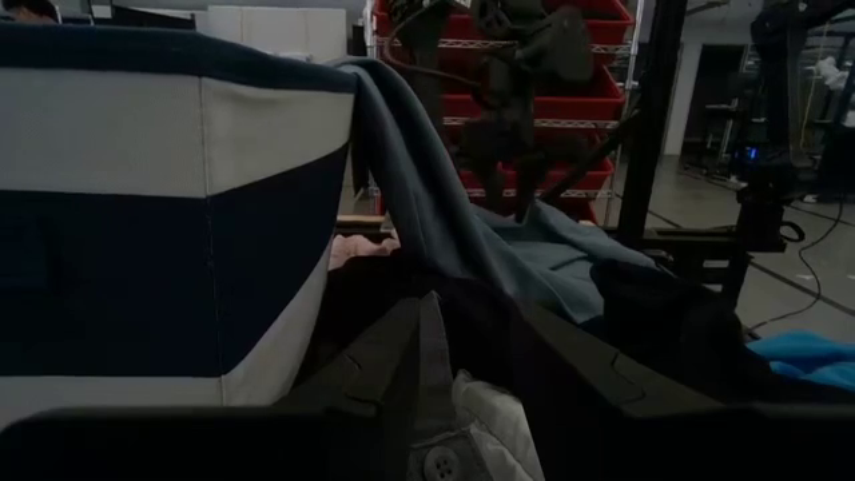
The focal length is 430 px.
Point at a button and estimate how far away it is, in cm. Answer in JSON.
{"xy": [441, 460], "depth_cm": 18.2}
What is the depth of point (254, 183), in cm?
14.7
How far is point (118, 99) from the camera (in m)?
0.110
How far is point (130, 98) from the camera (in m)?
0.110
